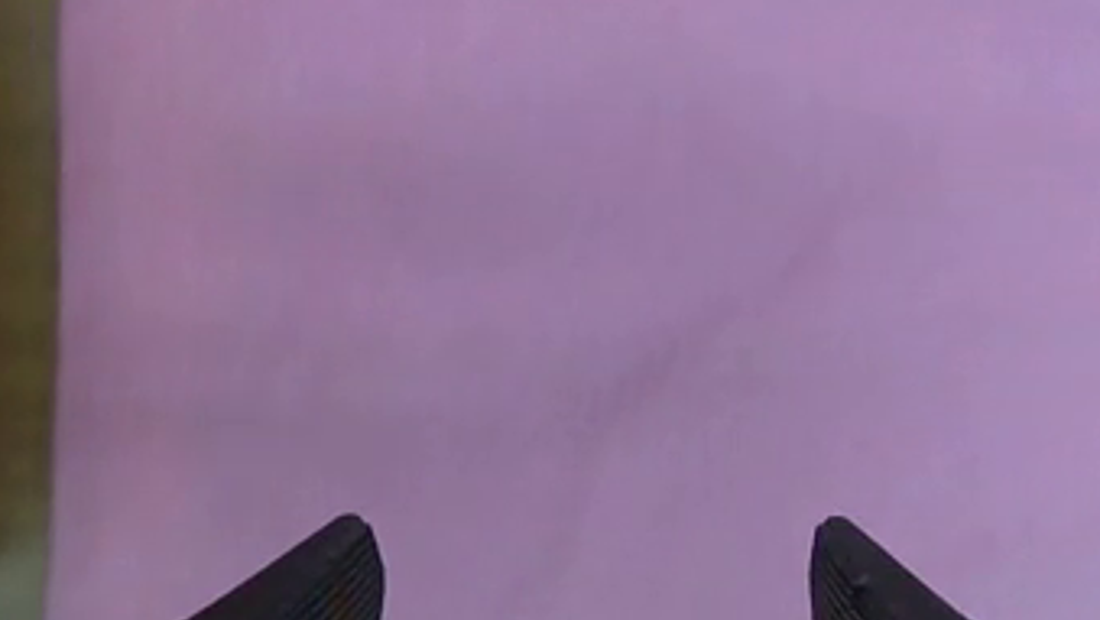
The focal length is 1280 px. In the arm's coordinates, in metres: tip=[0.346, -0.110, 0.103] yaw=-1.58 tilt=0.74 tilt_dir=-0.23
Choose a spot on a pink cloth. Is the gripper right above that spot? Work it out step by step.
Pink cloth: at (1026, 82)
Spot straight below the gripper: (512, 417)
Offset right in the picture ≈ 0.097 m
Offset up in the picture ≈ 0.062 m
Picture right, in the arm's axes = (cos(yaw), sin(yaw)) = (cos(-1.58), sin(-1.58)) = (-0.009, -1.000)
Picture up, in the arm's axes = (-sin(yaw), cos(yaw)) = (1.000, -0.009)
Move = offset right * picture right + offset up * picture up = 0.097 * (-0.009, -1.000) + 0.062 * (1.000, -0.009) = (0.061, -0.098) m
Target = tip + move = (0.346, -0.110) + (0.061, -0.098) = (0.407, -0.208) m
Distance to move = sqrt(0.061^2 + (-0.098)^2) = 0.115 m
Lined up (within 0.02 m)? 0.115 >= 0.02, so no
